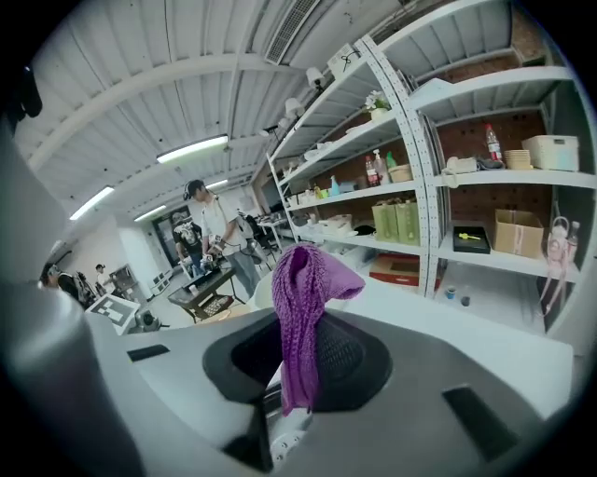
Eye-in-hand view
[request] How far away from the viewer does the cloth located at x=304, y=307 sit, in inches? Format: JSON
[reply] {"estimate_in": 3.2}
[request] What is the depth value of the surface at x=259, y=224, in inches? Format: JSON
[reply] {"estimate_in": 162.7}
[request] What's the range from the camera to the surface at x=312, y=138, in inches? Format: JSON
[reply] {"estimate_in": 65.7}
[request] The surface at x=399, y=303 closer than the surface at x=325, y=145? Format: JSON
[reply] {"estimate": true}
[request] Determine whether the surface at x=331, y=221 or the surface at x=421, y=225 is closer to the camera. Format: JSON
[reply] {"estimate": "surface at x=421, y=225"}
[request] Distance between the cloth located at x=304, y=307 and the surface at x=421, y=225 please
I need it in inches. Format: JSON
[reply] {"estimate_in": 37.4}
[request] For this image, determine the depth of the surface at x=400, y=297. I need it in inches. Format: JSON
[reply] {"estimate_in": 12.3}
